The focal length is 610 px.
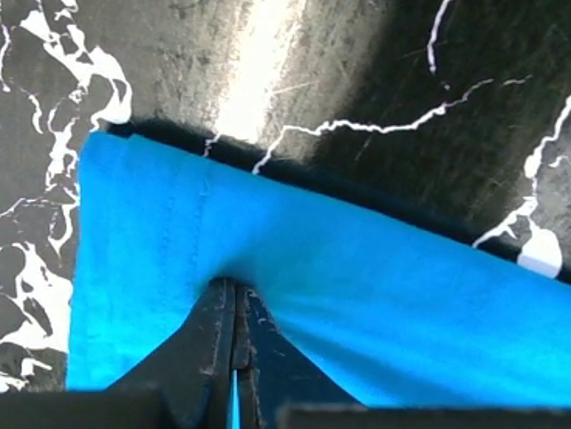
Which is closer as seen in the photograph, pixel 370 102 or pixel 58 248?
pixel 370 102

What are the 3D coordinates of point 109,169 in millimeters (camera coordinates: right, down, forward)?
(-41, -10, 137)

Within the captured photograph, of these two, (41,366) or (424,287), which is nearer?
(424,287)

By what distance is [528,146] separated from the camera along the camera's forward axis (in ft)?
0.39

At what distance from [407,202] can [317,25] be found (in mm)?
41

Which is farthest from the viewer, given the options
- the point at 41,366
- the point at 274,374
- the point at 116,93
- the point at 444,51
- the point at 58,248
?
the point at 41,366

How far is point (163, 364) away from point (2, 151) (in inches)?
3.48

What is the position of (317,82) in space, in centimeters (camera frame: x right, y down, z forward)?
(0.6, -2.6, 12.2)

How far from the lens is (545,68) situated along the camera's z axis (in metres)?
0.11

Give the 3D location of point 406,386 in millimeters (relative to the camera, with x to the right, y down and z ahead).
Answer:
(30, 42, 150)

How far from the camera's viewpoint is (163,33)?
0.12 meters

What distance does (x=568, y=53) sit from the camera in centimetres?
10.8

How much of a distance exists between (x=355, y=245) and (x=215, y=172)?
34 millimetres

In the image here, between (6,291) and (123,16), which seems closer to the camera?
(123,16)

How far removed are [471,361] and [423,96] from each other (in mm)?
64

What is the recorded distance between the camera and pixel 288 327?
0.15 metres

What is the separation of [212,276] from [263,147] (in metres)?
0.03

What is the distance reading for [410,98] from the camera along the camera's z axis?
119mm

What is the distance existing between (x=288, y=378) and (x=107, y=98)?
0.08m

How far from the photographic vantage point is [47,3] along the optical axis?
0.418ft

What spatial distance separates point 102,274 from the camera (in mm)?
152

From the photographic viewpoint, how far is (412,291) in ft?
0.45

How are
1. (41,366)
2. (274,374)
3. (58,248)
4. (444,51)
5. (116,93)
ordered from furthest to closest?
1. (41,366)
2. (58,248)
3. (116,93)
4. (444,51)
5. (274,374)
